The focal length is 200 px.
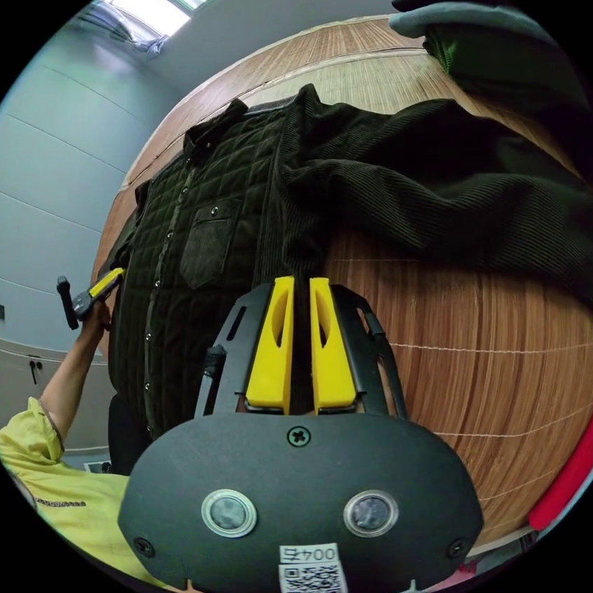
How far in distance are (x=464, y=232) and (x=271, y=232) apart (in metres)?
0.172

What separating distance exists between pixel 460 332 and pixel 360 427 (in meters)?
0.124

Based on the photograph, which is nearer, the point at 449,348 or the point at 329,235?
the point at 449,348

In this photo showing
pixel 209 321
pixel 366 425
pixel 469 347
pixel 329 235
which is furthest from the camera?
pixel 209 321

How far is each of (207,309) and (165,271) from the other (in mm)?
138

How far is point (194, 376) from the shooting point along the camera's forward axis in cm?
21.5

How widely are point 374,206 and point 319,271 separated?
76 millimetres

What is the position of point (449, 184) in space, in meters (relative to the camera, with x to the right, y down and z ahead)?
(0.126, -0.092, 0.115)

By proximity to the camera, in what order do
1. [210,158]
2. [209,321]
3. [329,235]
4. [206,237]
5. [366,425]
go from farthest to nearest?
[210,158]
[206,237]
[209,321]
[329,235]
[366,425]

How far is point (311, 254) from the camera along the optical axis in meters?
0.159

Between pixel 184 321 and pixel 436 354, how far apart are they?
0.919 feet

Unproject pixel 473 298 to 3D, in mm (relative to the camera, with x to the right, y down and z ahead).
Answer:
(134, 3, 111)

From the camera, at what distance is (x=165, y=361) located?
24.7 cm

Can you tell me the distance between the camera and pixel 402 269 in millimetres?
143

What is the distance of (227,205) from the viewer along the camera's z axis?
0.785 ft

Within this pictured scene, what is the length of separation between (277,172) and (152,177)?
0.524 meters

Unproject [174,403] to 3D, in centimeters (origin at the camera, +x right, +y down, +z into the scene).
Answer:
(-17.6, 15.5, 22.8)

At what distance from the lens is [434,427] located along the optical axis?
10.8cm

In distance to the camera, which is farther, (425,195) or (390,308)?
(390,308)

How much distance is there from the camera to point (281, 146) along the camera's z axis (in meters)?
0.190

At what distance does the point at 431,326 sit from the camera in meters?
0.126

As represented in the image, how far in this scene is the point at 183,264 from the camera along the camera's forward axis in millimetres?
259

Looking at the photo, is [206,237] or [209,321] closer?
[209,321]
